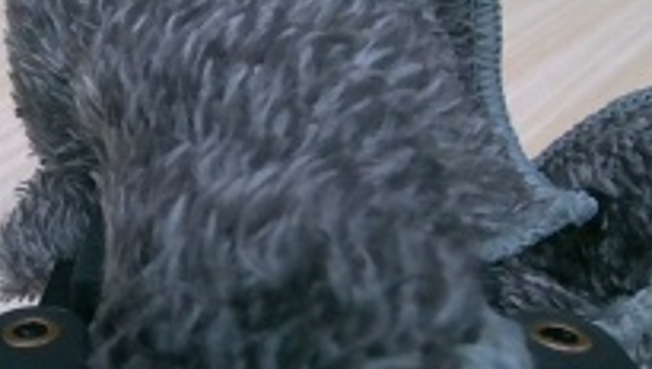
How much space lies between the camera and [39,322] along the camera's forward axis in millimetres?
76

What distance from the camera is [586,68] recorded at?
287 mm

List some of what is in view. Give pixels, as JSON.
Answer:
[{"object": "grey sock", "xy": [284, 205]}]

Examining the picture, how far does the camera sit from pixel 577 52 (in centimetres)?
29.2

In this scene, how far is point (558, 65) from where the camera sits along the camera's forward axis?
0.938ft

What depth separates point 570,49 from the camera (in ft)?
0.96

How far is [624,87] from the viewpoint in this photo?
0.930 ft

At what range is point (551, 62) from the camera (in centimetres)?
28.6
